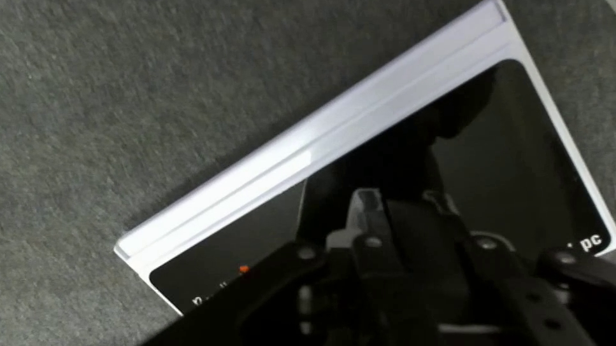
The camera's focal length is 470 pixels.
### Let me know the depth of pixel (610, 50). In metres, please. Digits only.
0.185

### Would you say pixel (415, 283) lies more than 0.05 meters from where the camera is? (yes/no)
Yes

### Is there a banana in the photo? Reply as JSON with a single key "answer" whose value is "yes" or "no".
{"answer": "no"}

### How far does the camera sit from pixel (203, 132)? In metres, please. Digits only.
0.213

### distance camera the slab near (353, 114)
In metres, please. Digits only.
0.193

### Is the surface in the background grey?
Yes, the background surface is dark grey.

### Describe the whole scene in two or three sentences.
A flat, rectangular object with a white border and a glossy black face lies tilted on a dark grey, textured surface. A dark gripper with visible screws reaches in from the bottom of the photo and covers part of it. The glossy face shows reflections and some small printed lettering.

